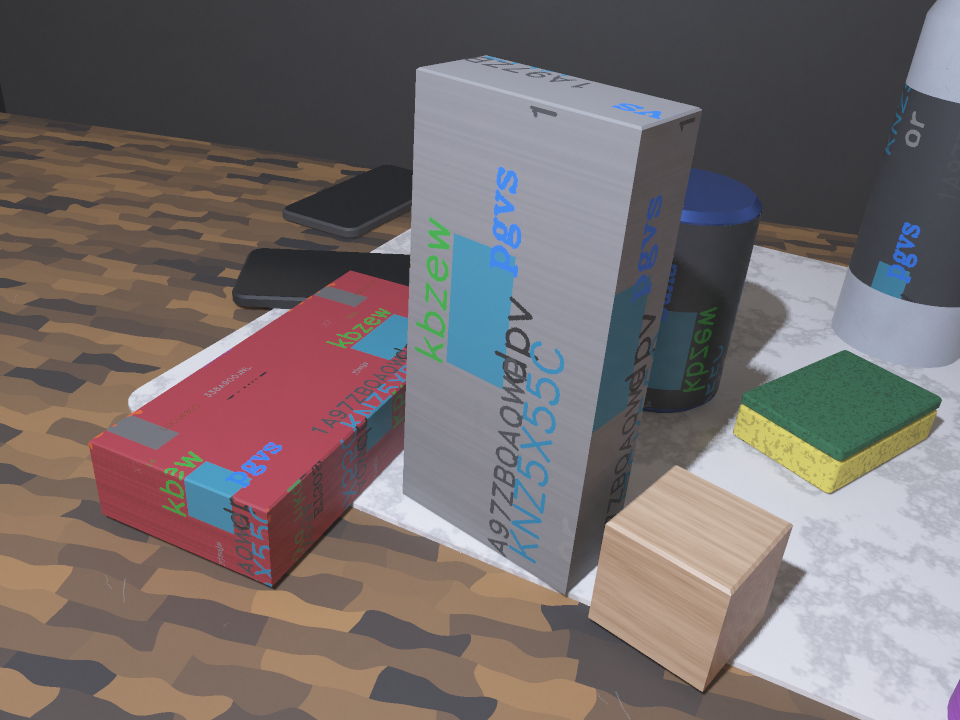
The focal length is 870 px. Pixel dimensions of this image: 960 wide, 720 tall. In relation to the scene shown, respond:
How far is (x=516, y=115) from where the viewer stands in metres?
0.27

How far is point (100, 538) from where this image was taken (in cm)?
34.9

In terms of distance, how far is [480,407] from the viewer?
329 mm

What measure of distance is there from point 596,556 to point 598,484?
4.2 cm

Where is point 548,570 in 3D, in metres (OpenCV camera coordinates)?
(0.026, 0.081, 0.337)

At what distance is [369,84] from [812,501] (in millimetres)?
725

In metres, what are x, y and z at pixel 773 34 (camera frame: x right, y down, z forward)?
(0.285, -0.316, 0.848)

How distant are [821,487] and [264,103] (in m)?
0.80

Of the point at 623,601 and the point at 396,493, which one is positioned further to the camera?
the point at 396,493

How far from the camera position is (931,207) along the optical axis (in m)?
0.47

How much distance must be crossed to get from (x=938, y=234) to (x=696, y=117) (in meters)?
0.28

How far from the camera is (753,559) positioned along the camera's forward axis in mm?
291

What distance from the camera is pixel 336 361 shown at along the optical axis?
401 millimetres

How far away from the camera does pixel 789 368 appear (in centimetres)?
50.2

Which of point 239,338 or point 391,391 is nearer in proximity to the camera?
point 391,391

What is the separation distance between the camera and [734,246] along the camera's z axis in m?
0.41

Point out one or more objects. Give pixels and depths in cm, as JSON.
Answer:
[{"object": "block", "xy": [687, 573], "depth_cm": 28.6}, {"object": "phone", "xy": [356, 203], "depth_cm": 66.3}]

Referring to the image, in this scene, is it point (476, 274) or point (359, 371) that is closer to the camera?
point (476, 274)
